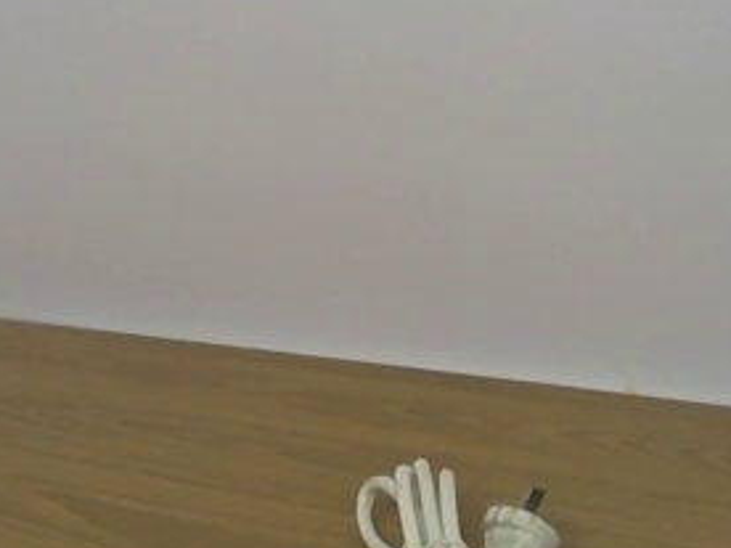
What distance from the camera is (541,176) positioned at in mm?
640

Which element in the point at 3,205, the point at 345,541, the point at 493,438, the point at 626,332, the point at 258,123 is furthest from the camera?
the point at 3,205

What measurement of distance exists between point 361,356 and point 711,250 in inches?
9.45

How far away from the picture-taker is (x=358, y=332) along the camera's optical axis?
2.392ft

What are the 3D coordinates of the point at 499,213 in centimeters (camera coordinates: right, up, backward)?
(8.0, 3.6, -65.8)

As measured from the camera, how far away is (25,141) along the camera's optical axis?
803mm

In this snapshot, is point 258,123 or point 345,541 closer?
point 345,541

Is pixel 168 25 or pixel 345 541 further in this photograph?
pixel 168 25

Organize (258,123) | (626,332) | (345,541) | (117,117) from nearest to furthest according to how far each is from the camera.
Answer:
(345,541) < (626,332) < (258,123) < (117,117)

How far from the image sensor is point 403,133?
66.7 cm

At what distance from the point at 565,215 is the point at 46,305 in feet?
1.453

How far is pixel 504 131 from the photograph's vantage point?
640 mm

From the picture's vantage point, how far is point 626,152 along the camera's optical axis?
615mm

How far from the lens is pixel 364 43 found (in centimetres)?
65.8

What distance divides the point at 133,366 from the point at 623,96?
0.367 meters

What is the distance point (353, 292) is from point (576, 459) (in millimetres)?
217

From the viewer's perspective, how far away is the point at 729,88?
0.582m

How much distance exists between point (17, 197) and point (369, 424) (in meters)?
0.384

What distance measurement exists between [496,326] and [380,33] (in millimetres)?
197

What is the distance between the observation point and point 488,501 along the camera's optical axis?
0.526 metres

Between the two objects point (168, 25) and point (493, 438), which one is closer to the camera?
point (493, 438)

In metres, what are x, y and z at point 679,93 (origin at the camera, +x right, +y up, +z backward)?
(0.166, 0.095, -0.593)

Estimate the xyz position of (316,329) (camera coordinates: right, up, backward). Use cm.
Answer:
(-3.6, -4.0, -74.4)
